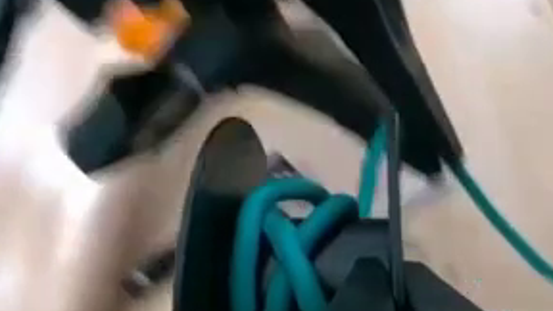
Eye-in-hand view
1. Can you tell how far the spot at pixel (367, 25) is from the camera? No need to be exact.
Estimated at 0.18m.
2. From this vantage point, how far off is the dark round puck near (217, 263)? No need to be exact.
Its depth is about 0.12m.
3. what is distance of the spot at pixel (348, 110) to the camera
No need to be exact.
Maybe 0.19m.
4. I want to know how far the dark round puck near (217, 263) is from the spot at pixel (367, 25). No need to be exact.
0.09m
